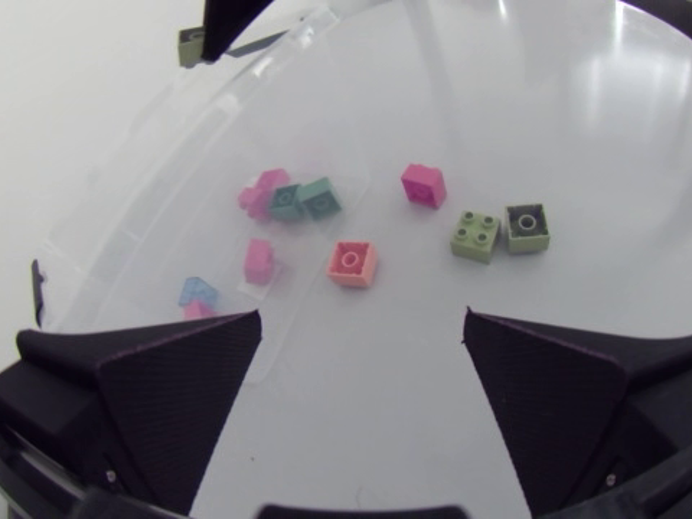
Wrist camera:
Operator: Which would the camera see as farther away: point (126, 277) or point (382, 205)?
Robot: Point (382, 205) is farther.
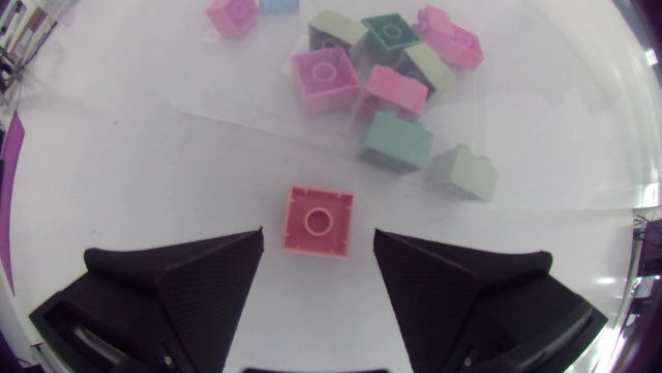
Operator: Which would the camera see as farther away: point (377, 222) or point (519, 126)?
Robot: Point (519, 126) is farther.
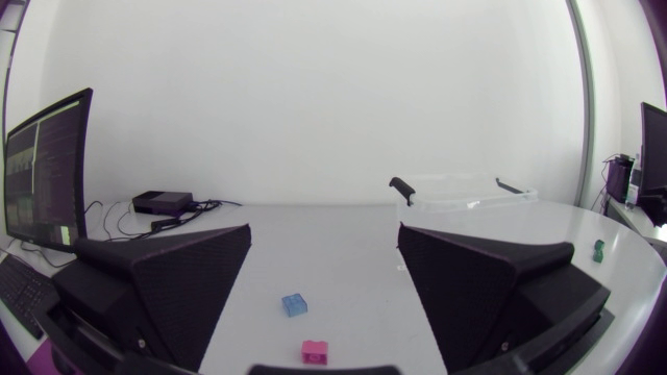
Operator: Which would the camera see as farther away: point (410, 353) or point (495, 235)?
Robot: Point (495, 235) is farther.
